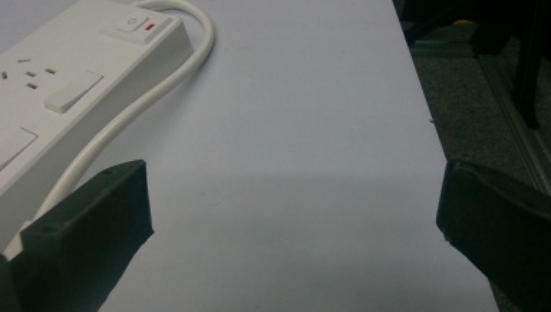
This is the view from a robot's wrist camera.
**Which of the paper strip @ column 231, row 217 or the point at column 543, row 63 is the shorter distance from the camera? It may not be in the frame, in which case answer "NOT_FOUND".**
NOT_FOUND

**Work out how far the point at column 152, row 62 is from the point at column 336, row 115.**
approx. 113 millimetres

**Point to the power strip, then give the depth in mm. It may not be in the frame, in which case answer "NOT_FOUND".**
column 32, row 117, 150 millimetres

